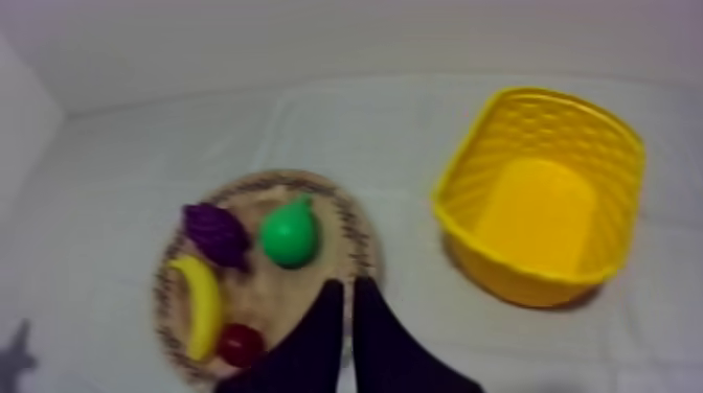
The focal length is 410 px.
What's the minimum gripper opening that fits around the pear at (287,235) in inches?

2.7 inches

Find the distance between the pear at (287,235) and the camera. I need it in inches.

16.8 inches

